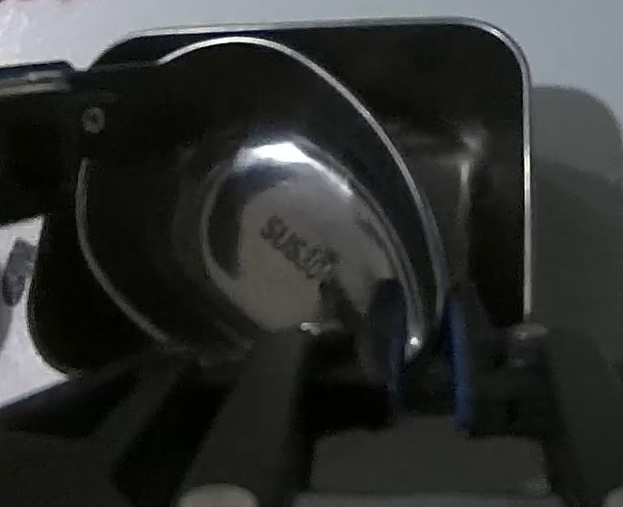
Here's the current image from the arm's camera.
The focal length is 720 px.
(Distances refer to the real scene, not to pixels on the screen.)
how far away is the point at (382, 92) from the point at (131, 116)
~6.9cm
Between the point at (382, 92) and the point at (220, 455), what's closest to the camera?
the point at (220, 455)
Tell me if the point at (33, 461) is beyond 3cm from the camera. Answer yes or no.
yes
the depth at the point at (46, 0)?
~29.5cm
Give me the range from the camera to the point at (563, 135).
~21.9cm
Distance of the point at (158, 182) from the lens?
~19.7cm
